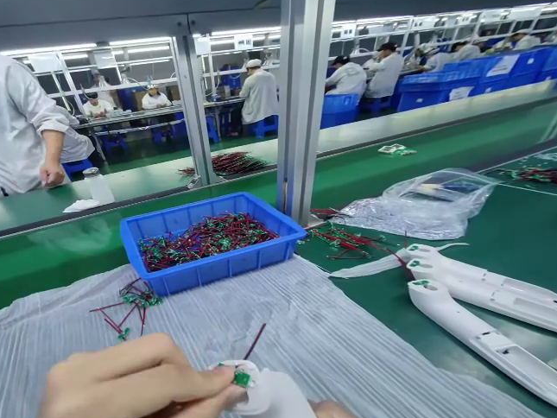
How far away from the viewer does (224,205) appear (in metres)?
0.50

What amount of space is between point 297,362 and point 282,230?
0.22 meters

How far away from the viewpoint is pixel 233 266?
0.38 m

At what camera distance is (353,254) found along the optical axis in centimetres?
46.7

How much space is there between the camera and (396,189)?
548mm

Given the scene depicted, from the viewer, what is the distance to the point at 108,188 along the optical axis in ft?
2.05

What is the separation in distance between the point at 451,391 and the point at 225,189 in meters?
0.63

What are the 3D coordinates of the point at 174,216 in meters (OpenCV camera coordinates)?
(-0.178, 0.017, 0.457)

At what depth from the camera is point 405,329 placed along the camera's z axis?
34.9 centimetres

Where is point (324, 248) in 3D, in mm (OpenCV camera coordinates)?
(67, 82, 478)

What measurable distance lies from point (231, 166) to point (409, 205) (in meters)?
0.47

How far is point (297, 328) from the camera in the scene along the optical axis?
0.33 metres

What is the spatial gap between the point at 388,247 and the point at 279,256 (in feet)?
0.55

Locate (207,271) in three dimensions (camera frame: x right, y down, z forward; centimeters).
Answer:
(-9.3, 11.4, 36.1)

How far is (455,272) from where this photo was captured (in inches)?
16.52

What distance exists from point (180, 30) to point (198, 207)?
0.45m

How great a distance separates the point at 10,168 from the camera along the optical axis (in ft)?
2.44
